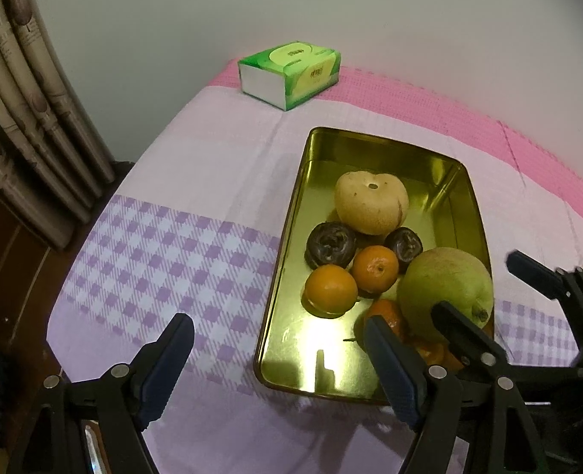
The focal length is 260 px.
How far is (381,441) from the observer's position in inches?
5.91

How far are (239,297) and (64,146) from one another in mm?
922

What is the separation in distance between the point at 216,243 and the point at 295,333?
10.6cm

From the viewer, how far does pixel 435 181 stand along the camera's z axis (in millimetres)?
268

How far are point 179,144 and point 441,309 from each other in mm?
331

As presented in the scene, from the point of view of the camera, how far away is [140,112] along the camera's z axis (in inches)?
25.27

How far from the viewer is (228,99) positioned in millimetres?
358

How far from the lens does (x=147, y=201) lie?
10.13 inches

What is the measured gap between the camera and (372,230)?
8.38 inches

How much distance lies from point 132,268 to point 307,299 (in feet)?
0.55

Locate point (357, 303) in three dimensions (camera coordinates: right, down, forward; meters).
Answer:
(0.055, 0.054, 0.208)

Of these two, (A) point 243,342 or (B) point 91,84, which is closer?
(A) point 243,342

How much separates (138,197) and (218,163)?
0.332 ft

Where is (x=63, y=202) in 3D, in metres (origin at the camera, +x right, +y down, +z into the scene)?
(-0.837, -0.135, 0.689)

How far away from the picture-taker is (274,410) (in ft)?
0.54

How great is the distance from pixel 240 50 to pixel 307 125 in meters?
0.29

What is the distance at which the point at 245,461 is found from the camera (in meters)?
0.14

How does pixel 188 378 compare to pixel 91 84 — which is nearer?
pixel 188 378

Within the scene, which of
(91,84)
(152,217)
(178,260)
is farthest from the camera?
(91,84)

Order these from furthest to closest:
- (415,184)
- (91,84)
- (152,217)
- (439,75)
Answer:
(91,84)
(439,75)
(415,184)
(152,217)

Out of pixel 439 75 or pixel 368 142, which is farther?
pixel 439 75

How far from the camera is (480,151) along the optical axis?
1.060 feet

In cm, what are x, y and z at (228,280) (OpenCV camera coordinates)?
(-5.4, 3.7, 21.6)
